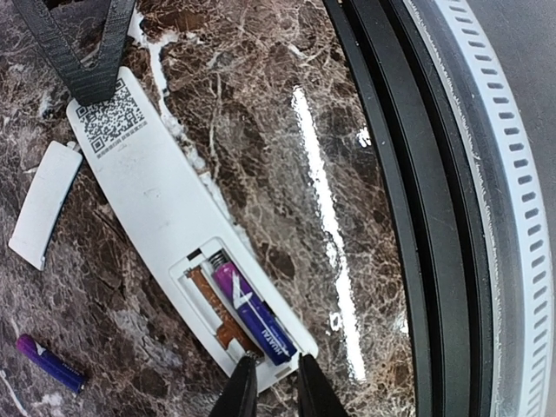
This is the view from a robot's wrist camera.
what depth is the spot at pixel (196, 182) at 107 millimetres
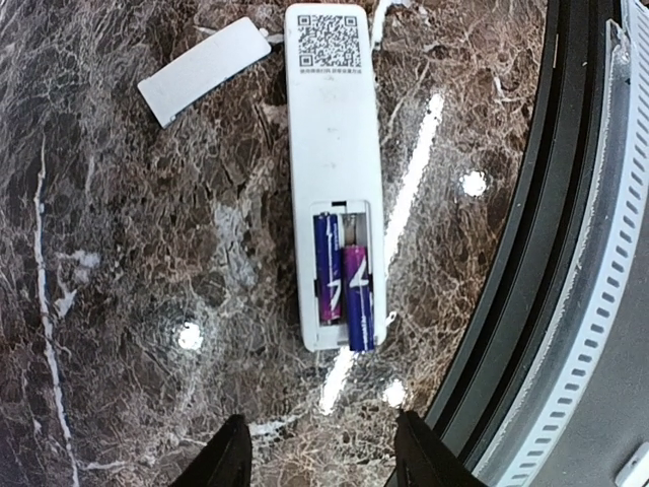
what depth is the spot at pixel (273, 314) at 157 millimetres
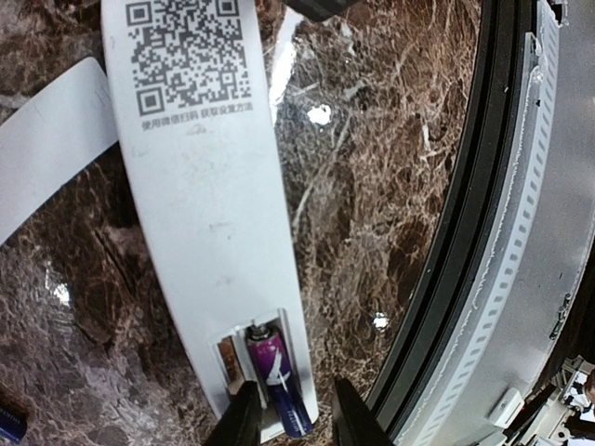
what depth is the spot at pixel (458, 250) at 156 millimetres
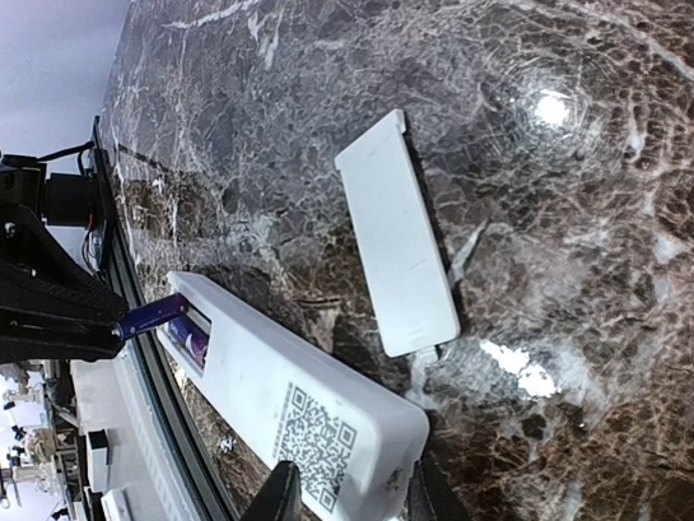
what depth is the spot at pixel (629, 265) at 70 millimetres
